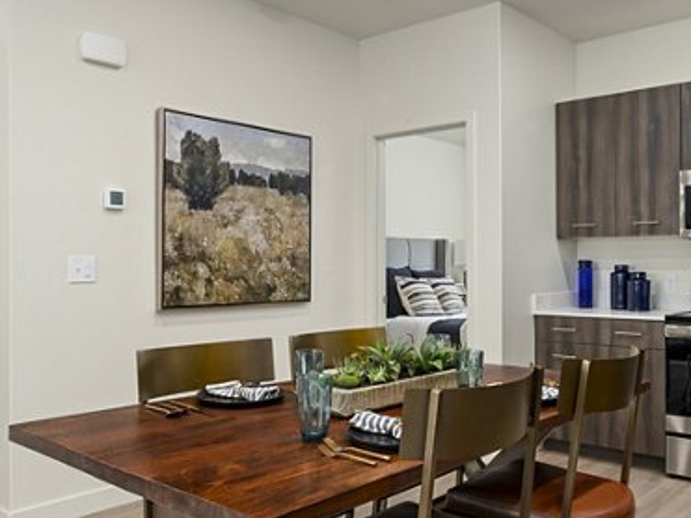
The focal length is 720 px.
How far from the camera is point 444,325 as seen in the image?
17.9ft

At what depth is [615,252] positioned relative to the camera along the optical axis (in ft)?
15.0

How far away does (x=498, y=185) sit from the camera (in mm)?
4028

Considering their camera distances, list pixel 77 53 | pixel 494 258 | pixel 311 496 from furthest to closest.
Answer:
pixel 494 258, pixel 77 53, pixel 311 496

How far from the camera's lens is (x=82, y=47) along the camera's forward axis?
11.1ft

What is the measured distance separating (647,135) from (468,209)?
3.78 ft

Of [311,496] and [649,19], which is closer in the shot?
[311,496]

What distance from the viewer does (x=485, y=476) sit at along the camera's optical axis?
7.32ft

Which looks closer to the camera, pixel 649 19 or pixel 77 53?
pixel 77 53

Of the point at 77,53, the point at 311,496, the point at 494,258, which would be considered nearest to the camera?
the point at 311,496

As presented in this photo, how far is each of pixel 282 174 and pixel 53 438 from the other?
8.61 ft

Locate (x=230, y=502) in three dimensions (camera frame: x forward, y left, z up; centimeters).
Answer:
(129, 20, -43)

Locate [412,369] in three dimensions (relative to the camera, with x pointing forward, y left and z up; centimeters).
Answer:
(217, -21, -34)

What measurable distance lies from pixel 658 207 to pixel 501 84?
1.17 metres

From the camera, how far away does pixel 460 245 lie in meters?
8.27

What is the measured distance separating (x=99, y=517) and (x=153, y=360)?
4.78ft

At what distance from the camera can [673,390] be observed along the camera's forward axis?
12.1ft

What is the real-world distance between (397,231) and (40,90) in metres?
4.59

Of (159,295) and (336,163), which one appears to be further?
(336,163)

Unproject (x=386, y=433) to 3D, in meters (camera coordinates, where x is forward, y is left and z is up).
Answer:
(1.66, -0.10, -0.40)

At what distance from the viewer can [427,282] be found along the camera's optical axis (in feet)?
22.2

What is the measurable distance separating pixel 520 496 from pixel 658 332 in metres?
2.19

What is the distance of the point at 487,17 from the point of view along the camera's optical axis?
13.4 feet
